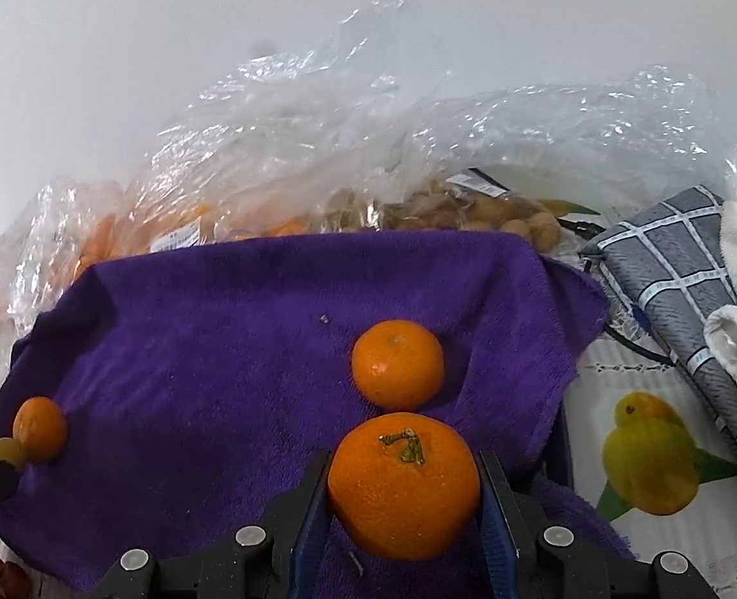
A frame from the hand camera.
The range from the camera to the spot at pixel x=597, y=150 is 0.183 metres.
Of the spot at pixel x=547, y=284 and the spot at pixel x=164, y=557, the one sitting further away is the spot at pixel x=547, y=284.
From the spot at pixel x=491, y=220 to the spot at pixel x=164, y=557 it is 0.255 metres.
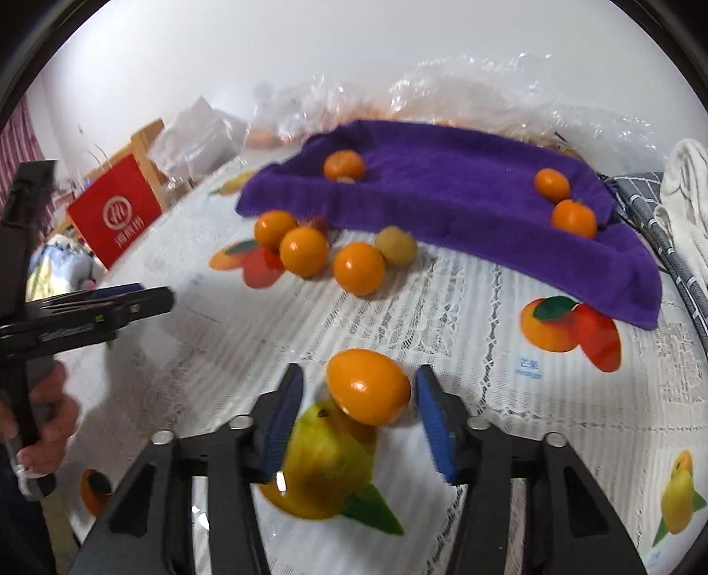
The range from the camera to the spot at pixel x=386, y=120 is 0.313 metres.
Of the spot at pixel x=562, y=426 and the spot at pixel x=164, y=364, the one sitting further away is the spot at pixel x=164, y=364.
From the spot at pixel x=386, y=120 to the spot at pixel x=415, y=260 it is 0.255 metres.
